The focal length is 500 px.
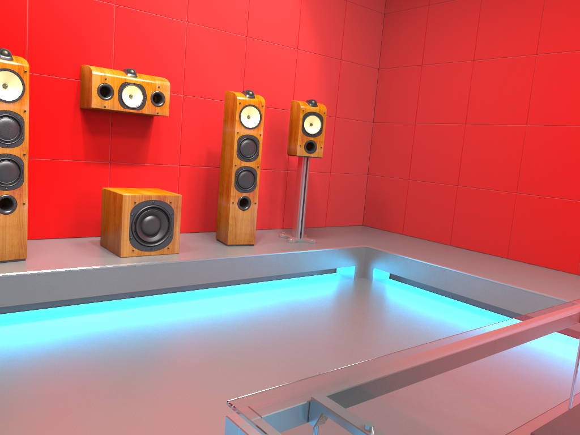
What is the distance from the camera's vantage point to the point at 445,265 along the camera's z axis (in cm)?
336

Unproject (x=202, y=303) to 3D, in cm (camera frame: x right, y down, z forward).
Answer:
(-51, 50, 295)

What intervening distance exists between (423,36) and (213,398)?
3645mm

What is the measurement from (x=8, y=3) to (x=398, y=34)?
3134 mm

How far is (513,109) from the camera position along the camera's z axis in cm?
374

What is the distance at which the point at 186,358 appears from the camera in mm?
2183

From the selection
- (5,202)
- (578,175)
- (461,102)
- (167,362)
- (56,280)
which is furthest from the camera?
(461,102)

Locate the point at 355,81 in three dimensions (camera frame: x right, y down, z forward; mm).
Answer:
(603, -1246, 4593)

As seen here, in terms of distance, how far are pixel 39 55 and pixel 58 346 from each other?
5.81 feet

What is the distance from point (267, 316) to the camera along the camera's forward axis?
2.81 m

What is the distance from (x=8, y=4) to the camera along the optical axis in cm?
283

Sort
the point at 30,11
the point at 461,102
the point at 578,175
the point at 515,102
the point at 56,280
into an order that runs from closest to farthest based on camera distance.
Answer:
1. the point at 56,280
2. the point at 30,11
3. the point at 578,175
4. the point at 515,102
5. the point at 461,102

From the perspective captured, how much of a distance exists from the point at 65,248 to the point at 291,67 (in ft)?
7.46

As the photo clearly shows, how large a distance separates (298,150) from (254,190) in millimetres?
481

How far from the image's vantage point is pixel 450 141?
417 cm

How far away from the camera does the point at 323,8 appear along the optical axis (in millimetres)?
4231

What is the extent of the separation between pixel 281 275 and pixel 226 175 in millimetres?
820

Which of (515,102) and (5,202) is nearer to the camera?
(5,202)

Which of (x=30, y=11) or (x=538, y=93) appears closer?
(x=30, y=11)

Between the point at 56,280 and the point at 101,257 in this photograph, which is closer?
the point at 56,280

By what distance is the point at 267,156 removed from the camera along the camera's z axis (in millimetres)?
4111

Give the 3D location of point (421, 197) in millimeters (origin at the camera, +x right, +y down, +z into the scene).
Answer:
(1154, -171, 4403)

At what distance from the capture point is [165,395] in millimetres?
1852
